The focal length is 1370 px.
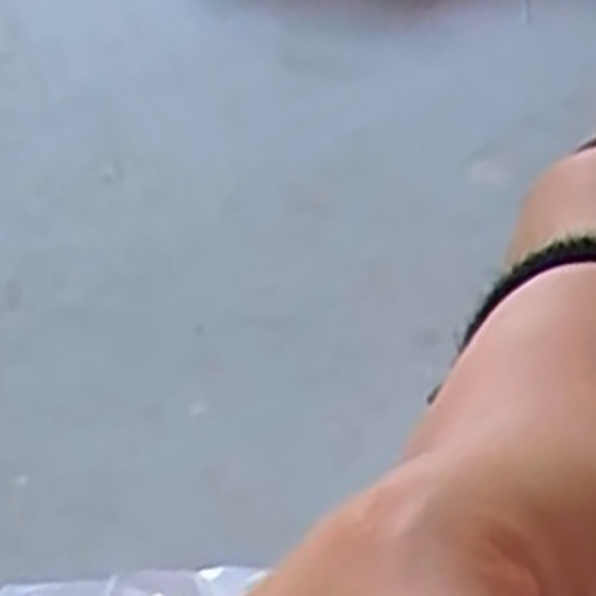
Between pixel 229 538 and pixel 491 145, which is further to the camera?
pixel 491 145

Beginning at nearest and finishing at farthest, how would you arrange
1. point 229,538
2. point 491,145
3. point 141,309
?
point 229,538
point 141,309
point 491,145

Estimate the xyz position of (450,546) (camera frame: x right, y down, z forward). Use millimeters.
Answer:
(18, 30, 162)

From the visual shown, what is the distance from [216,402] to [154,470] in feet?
0.315

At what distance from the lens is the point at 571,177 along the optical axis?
1.207 feet

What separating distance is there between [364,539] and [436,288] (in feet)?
4.468

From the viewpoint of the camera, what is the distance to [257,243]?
1.529 metres

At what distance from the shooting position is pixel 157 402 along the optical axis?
141.4 cm

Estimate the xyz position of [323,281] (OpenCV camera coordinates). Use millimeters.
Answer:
(29, -18, 1509)

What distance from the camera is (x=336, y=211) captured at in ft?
5.219

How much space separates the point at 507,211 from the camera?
1.645 metres

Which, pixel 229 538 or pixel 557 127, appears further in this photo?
pixel 557 127

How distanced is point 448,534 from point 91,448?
125.5 cm

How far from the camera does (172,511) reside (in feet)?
4.374

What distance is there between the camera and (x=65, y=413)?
1424 mm

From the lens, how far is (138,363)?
1431 millimetres

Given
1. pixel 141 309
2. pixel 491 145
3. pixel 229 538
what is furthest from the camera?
pixel 491 145

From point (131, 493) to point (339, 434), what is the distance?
0.215m

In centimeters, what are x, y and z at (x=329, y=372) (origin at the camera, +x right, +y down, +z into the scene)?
(3.3, 7.7, 141.9)

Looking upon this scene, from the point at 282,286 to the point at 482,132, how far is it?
0.343m

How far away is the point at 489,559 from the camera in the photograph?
0.163 metres

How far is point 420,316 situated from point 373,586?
51.93 inches
